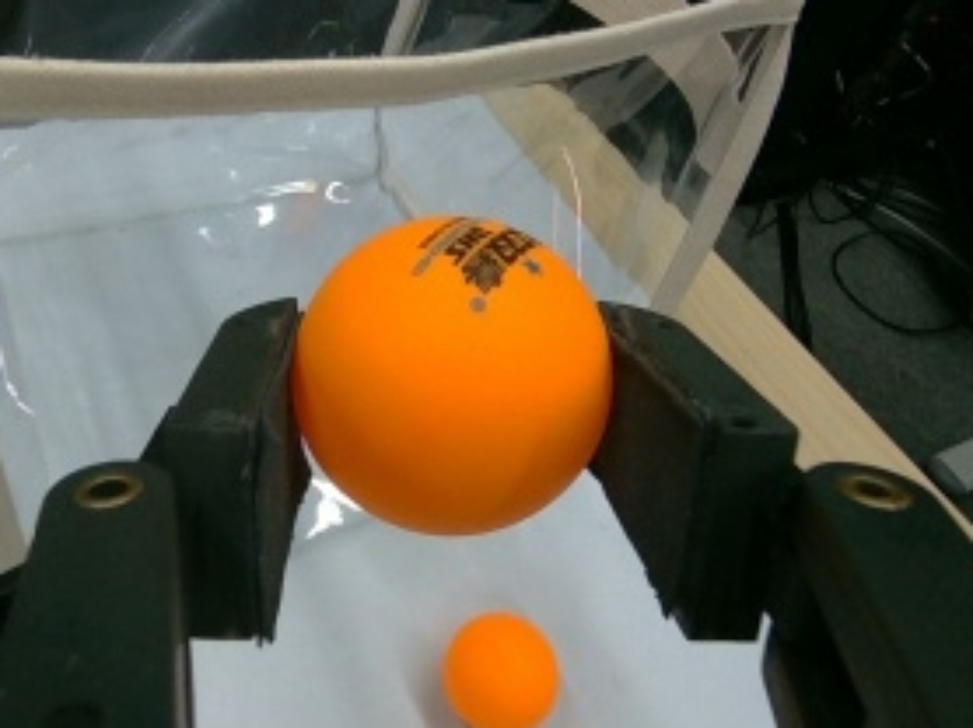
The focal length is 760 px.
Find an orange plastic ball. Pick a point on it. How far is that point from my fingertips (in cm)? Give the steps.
Where the fingertips would meet: pixel (444, 361), depth: about 11.2 cm
Orange plastic ball: pixel (502, 670), depth: about 25.5 cm
Ahead = object depth - fingertip depth = 25.5 - 11.2 = 14.3 cm
Right of the fingertips: about 3.1 cm
Down from the fingertips: about 11.2 cm
Total distance = sqrt(ahead^2 + right^2 + down^2) = sqrt(14.3^2 + 3.1^2 + 11.2^2) = 18.4 cm
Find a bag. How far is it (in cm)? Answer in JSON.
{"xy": [201, 82], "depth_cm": 12.7}
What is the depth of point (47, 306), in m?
0.352
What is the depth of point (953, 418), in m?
1.315
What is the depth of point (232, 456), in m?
0.062
